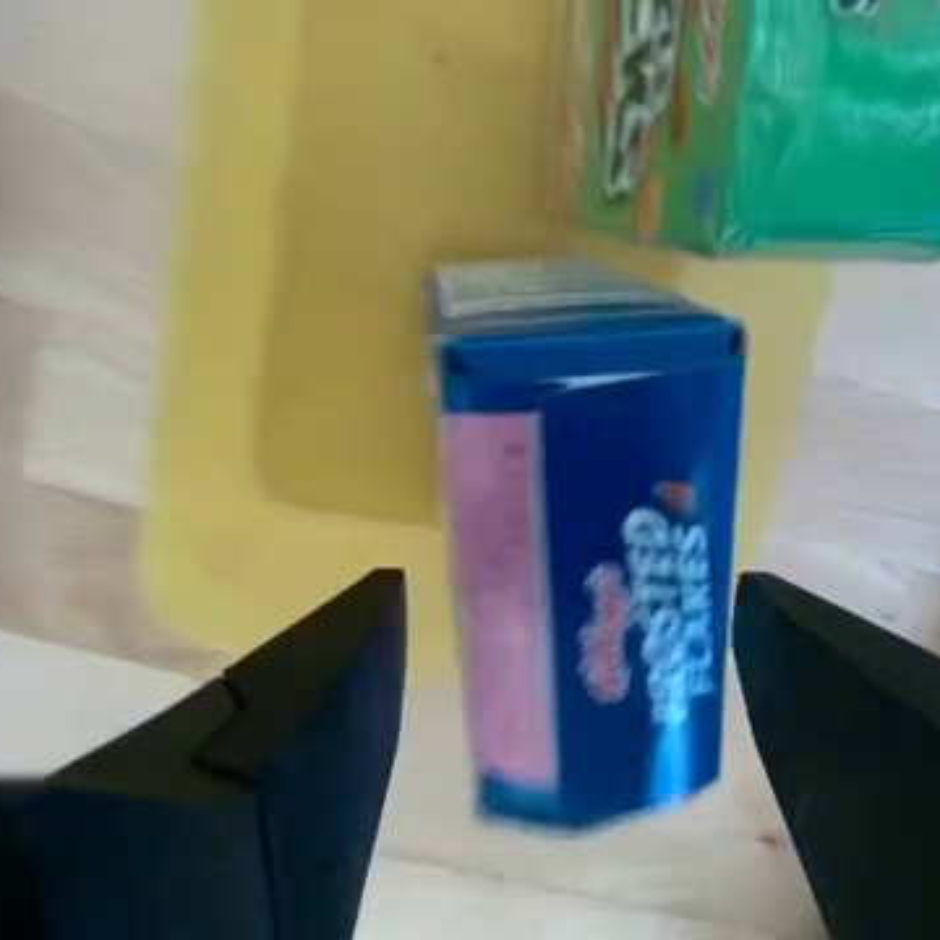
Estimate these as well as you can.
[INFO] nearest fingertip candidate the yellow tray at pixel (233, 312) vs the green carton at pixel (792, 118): the green carton
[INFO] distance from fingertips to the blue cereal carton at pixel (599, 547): 1 centimeter
